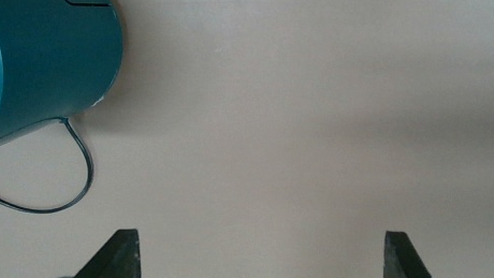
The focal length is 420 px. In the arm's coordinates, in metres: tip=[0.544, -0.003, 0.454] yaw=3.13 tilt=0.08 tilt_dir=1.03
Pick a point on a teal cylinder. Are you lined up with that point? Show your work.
Teal cylinder: at (32, 31)
Going straight down, the gripper lands at: (293, 95)
Error right in the picture ≈ -0.247 m
Error up in the picture ≈ 0.095 m
Picture right, in the arm's axes = (cos(yaw), sin(yaw)) = (cos(3.13), sin(3.13)) = (-1.000, 0.012)
Picture up, in the arm's axes = (-sin(yaw), cos(yaw)) = (-0.012, -1.000)
Move = error right × picture right + error up × picture up = -0.247 × (-1.000, 0.012) + 0.095 × (-0.012, -1.000) = (0.246, -0.098) m
New position = tip + move = (0.544, -0.003) + (0.246, -0.098) = (0.790, -0.101) m
Distance to move = √(0.246² + (-0.098)²) = 0.265 m
Lined up (within 0.02 m)? 0.265 ≥ 0.02, so no
